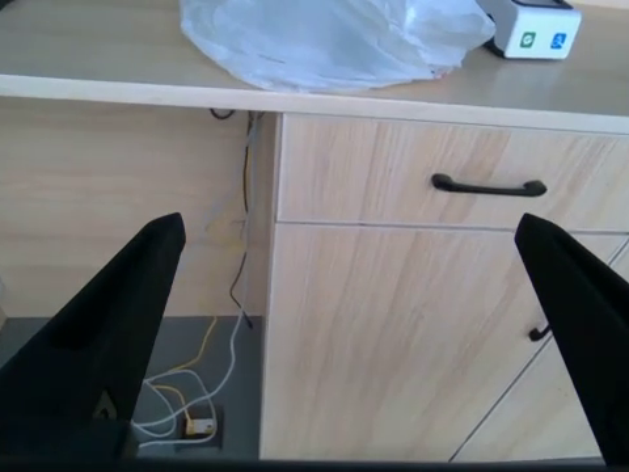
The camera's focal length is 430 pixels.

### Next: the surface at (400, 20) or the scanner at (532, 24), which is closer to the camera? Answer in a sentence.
From the camera's viewpoint, the closer of the surface at (400, 20) and the scanner at (532, 24) is the surface at (400, 20).

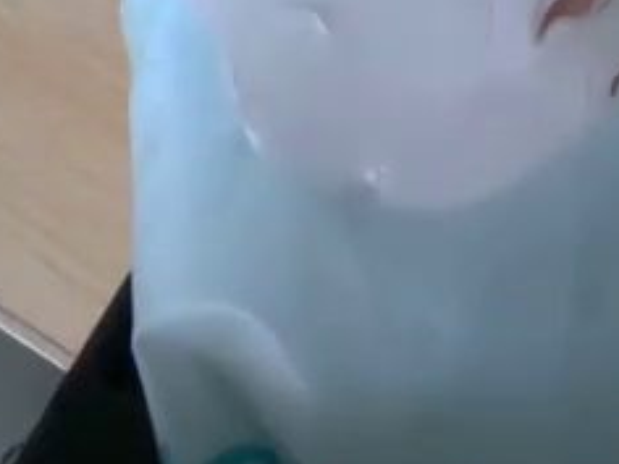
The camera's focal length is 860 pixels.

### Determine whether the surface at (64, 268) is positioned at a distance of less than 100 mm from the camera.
No.

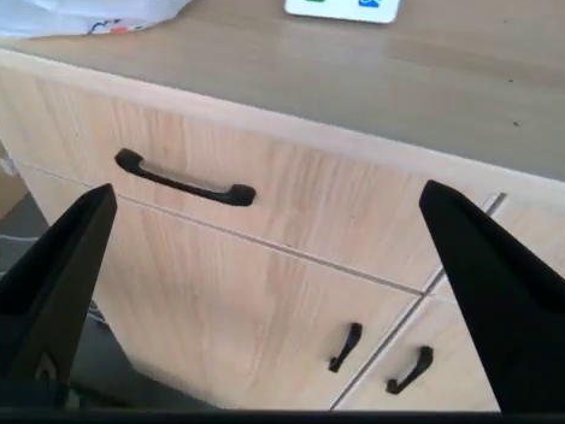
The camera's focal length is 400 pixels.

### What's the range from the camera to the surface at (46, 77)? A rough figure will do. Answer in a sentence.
From the lens, the surface at (46, 77) is about 316 mm away.

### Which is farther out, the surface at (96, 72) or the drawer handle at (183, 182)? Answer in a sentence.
For the surface at (96, 72) versus the drawer handle at (183, 182), the deeper object is the drawer handle at (183, 182).

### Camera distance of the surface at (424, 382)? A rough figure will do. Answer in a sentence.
The range from the camera to the surface at (424, 382) is 474 mm.

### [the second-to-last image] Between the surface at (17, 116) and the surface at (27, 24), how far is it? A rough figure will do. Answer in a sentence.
The surface at (27, 24) and the surface at (17, 116) sit about 31 mm from each other.

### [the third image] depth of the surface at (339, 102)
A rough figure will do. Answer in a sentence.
In camera coordinates, the surface at (339, 102) has a depth of 276 mm.

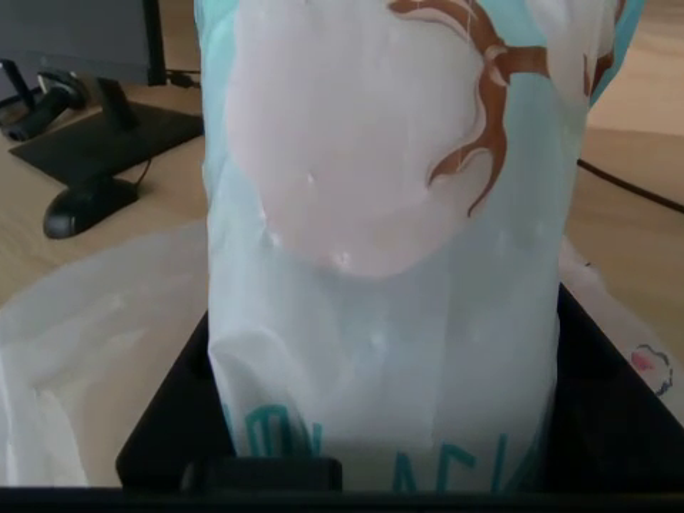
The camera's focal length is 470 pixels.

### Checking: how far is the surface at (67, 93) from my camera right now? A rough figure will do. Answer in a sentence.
Along the camera's viewing axis, the surface at (67, 93) is 775 mm out.

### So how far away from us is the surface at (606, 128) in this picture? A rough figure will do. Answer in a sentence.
Relative to the camera, the surface at (606, 128) sits at a depth of 413 mm.

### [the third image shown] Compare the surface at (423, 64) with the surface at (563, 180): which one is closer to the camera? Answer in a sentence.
When the surface at (423, 64) and the surface at (563, 180) are compared by distance to the camera, the closer is the surface at (563, 180).

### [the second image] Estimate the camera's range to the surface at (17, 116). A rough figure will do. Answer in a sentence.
The distance between the lens and the surface at (17, 116) is 280 mm.

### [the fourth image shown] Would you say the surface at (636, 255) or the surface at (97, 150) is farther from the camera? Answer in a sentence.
From the camera's viewpoint, the farther of the surface at (636, 255) and the surface at (97, 150) is the surface at (97, 150).

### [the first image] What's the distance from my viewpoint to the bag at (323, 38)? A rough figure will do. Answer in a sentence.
The bag at (323, 38) has a depth from the camera of 391 mm.

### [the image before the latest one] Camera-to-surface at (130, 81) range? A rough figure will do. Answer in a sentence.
By my estimate, the surface at (130, 81) is 285 mm from the camera.

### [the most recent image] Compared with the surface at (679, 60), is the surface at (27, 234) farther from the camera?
Yes.

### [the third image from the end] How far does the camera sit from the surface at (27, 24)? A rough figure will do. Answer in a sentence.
The distance between the lens and the surface at (27, 24) is 283 mm.

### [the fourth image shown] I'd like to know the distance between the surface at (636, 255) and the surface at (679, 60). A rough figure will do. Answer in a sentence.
Between the surface at (636, 255) and the surface at (679, 60), the distance is 196 mm.

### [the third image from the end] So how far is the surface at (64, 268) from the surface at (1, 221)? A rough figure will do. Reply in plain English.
Straight-line distance, the surface at (64, 268) to the surface at (1, 221): 26 mm.

